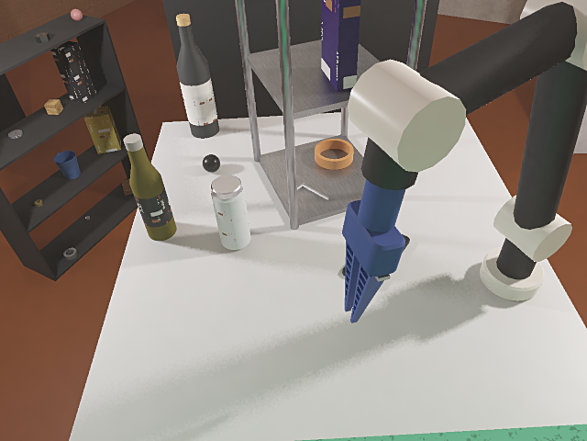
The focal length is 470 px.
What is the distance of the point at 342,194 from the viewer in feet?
3.40

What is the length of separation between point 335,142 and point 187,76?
0.39m

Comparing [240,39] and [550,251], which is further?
[240,39]

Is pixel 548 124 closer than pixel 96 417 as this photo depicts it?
Yes

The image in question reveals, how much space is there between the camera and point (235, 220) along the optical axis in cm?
88.3

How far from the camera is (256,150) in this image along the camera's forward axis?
1.13 metres

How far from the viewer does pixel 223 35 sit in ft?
4.91

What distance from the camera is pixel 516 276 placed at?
81.3 centimetres

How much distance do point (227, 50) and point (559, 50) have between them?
1.22 meters

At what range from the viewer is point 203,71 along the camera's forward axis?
1.12 metres

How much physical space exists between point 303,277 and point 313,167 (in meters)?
0.32

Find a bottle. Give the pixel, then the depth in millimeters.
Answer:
(149,192), 884 millimeters

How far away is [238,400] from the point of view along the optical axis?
28.32 inches

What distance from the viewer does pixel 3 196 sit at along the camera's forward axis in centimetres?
157.1

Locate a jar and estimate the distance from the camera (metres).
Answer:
(230, 211), 0.866 metres

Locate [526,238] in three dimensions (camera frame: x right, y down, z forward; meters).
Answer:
(0.366, 0.028, 0.740)

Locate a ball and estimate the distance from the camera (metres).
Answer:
[211, 163], 1.101 metres

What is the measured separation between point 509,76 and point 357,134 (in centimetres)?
76.8

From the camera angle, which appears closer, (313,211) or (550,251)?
(550,251)

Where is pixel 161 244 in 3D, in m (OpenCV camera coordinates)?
(-0.270, 0.050, 0.964)
